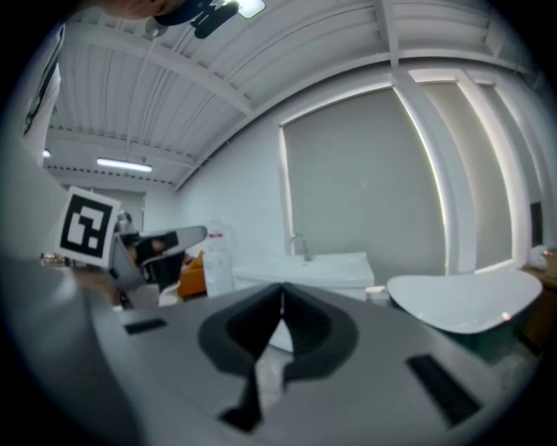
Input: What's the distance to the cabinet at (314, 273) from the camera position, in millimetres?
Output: 766 millimetres
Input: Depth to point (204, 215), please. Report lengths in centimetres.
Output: 241.4 centimetres
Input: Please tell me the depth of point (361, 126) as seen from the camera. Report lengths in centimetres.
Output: 107.8 centimetres
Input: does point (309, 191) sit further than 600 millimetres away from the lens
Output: Yes
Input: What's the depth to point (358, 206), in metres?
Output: 1.131 metres
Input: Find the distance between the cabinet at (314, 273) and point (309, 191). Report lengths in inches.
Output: 36.7 inches
